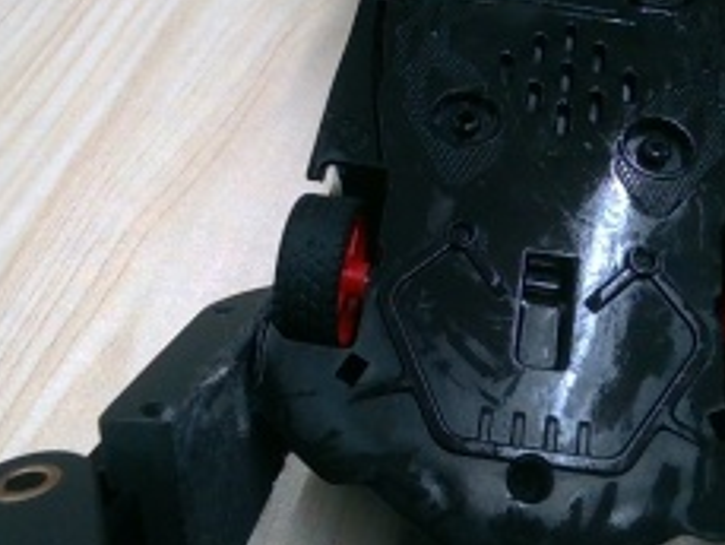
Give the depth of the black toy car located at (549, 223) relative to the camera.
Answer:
3.0 inches
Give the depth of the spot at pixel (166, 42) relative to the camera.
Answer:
6.7 inches
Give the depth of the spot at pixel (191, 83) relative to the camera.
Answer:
6.3 inches
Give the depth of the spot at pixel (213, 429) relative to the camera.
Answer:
2.8 inches
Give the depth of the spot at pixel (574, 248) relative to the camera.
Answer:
3.0 inches
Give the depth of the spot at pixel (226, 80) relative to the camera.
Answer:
6.3 inches
